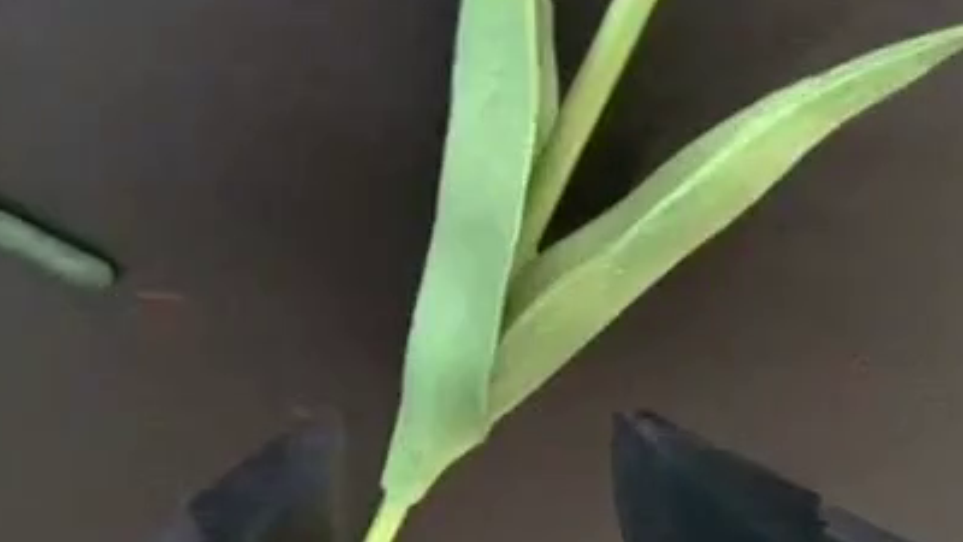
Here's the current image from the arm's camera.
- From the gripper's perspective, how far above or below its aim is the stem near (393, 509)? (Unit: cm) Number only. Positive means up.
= -2.1
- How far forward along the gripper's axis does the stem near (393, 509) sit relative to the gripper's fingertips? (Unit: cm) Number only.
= 1.4
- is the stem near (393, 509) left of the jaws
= Yes.
